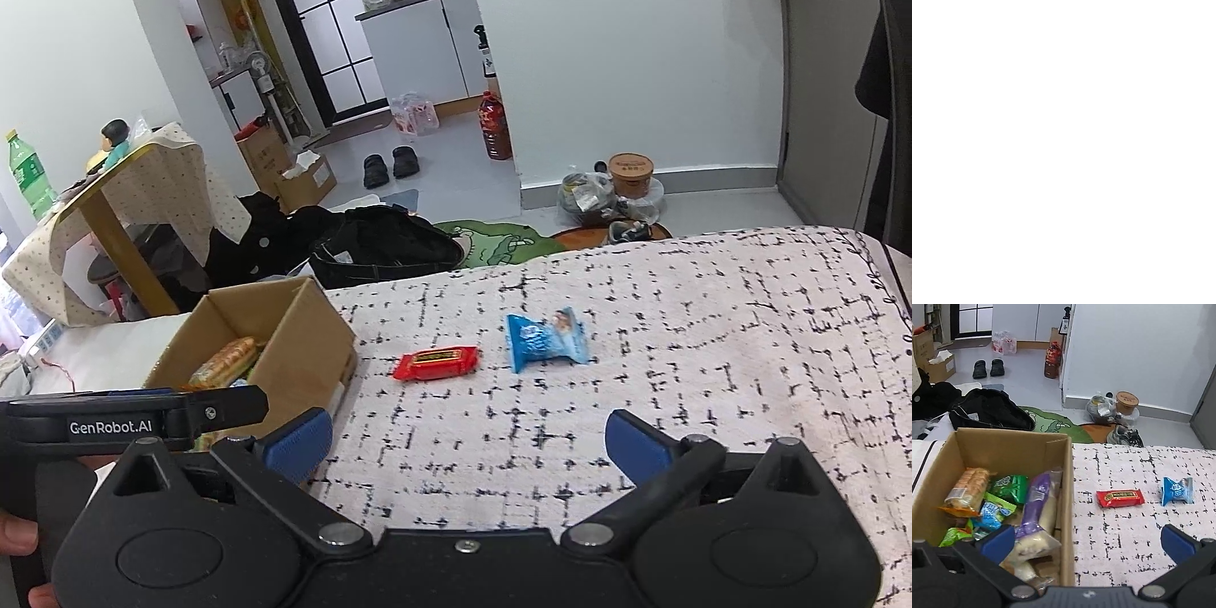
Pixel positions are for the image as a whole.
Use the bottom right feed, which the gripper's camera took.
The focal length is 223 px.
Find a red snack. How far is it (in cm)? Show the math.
Location: (1120, 498)
Edges: (1096, 500), (1143, 497)
Size in the image = sqrt((1143 - 1096)^2 + (500 - 497)^2) = 47 px
Actual size: about 7.2 cm
Distance from the camera = focal length * actual size / size in the image = 223 * 7.2 / 47 = 34.2 cm
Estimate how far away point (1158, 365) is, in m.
1.21
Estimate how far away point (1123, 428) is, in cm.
109.7
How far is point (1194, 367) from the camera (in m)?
1.21
